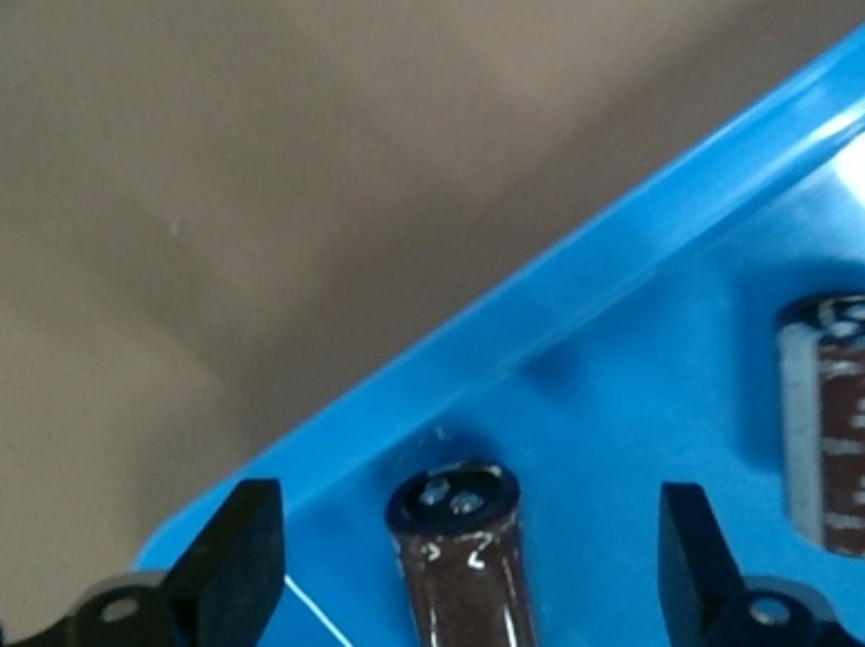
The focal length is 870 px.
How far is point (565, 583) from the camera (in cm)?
20.6
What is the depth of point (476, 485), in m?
0.19
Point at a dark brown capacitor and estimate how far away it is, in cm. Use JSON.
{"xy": [454, 523], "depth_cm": 18.1}
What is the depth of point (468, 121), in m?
0.18
